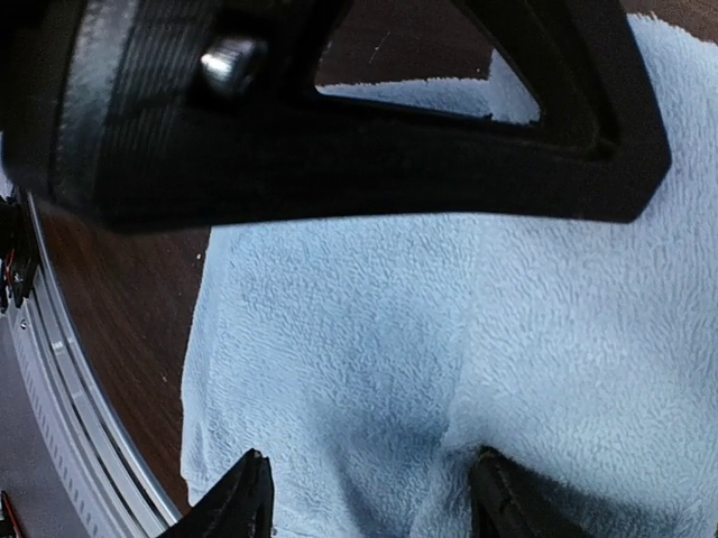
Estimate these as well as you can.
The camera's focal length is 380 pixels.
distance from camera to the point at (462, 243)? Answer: 102 millimeters
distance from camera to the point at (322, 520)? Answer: 109 millimeters
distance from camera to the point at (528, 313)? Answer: 87 millimeters
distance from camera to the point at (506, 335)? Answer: 90 millimeters
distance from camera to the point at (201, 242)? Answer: 169 millimeters
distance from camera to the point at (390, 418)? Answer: 104 millimeters
